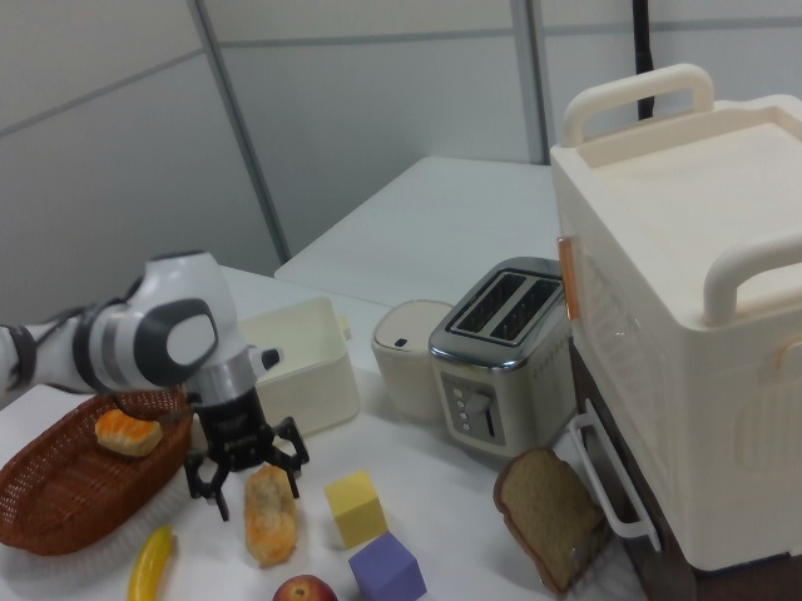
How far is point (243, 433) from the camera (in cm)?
92.3
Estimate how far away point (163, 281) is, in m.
0.839
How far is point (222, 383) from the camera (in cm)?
89.3
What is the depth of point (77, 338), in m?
0.819
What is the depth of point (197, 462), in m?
0.952
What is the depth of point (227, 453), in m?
0.950
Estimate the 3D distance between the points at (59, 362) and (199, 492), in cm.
25.0
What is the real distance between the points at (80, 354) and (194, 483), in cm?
23.5
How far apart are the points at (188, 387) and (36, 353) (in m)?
0.174
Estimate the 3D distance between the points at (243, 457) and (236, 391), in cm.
10.4
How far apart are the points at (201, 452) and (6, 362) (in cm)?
36.3
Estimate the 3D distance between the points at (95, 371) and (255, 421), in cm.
20.5
